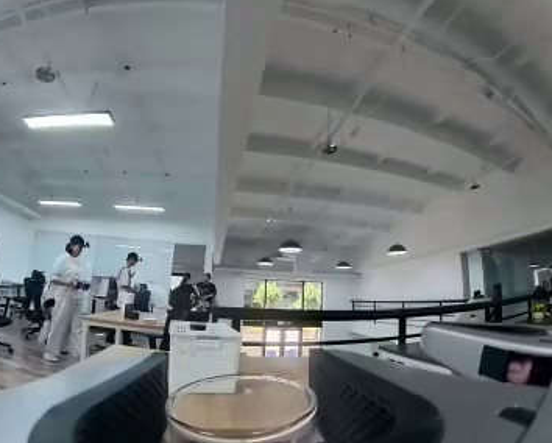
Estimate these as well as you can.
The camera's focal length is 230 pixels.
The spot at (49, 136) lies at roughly 3.33 metres from the camera.
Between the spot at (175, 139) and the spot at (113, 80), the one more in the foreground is the spot at (113, 80).
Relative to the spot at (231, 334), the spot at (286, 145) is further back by 3.91 metres.
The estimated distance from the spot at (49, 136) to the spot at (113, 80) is 2.37 metres.
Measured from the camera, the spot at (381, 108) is 3.45 metres away.
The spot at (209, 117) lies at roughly 3.70 metres from the camera.
